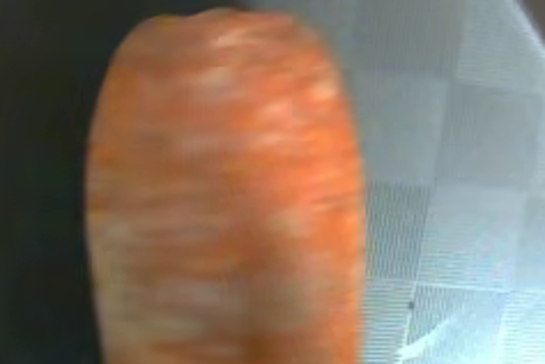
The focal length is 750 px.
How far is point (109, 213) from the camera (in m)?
0.072
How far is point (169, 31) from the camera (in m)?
0.071
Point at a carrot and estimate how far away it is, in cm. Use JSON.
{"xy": [226, 226], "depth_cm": 6.8}
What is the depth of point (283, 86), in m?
0.069
